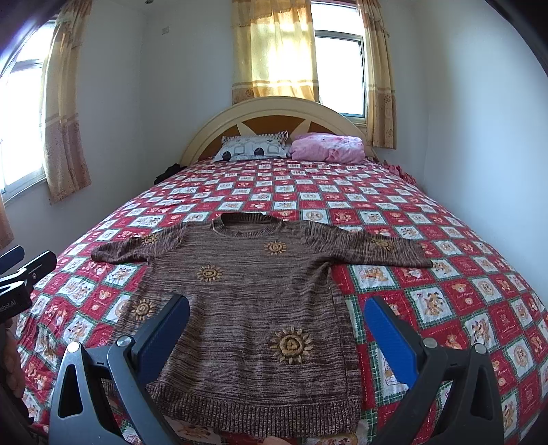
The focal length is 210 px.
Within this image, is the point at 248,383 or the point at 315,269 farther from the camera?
the point at 315,269

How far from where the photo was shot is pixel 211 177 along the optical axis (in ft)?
3.886

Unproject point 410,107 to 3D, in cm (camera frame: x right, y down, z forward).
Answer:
(136.0, -129.2, 152.4)

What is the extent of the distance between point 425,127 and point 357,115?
2.601ft

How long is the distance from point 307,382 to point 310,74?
2083 millimetres

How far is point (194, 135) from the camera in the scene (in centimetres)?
185.1

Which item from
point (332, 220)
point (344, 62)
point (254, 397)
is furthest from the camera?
point (344, 62)

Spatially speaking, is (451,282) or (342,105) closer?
(451,282)

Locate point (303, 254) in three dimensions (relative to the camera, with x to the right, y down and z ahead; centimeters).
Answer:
(5.8, 4.1, 45.0)

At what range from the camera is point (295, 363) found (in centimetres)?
23.5

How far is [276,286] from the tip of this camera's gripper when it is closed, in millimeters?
242

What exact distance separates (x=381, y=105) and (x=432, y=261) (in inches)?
68.98

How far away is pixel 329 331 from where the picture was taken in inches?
10.59

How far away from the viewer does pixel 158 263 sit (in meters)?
0.443

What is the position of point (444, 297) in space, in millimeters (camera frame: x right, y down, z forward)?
(313, 116, 288)

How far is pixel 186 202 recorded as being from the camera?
31.59 inches

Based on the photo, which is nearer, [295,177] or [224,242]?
[224,242]

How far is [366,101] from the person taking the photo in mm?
1567

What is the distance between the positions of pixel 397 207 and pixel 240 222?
0.560m

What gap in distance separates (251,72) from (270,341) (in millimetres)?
2047

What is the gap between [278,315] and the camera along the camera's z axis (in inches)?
12.08

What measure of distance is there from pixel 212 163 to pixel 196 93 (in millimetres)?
865

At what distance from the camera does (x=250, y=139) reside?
1.600m

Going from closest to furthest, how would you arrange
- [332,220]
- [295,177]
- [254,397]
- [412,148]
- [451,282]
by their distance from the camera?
[254,397] → [451,282] → [332,220] → [295,177] → [412,148]

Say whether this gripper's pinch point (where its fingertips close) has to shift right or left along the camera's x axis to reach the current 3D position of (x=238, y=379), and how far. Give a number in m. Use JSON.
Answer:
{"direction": "left", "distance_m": 0.047}

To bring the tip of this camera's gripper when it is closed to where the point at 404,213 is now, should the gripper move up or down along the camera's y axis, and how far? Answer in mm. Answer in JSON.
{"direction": "up", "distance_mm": 116}

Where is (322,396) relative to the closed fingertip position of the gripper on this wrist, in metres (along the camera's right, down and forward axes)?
(0.054, 0.155, 0.062)
